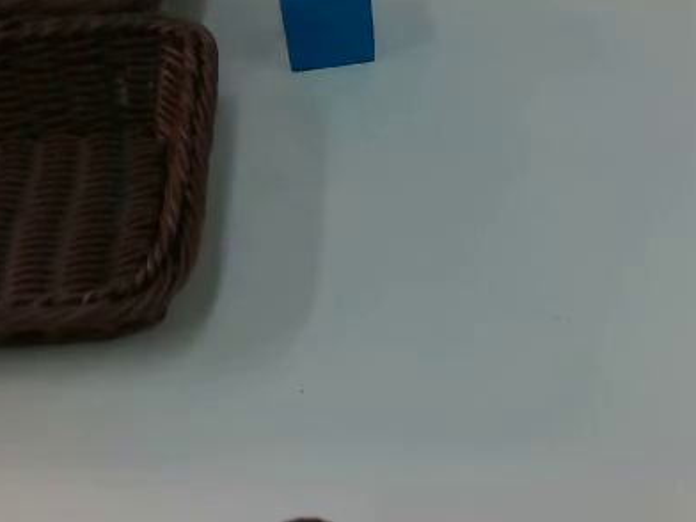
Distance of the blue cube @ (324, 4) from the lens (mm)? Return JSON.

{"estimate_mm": 590}

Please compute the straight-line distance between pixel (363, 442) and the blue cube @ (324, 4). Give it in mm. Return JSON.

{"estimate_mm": 256}

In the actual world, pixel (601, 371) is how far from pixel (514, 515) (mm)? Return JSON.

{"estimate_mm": 82}

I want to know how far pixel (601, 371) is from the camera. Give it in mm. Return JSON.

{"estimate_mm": 468}

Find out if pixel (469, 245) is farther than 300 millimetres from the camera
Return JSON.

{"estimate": true}

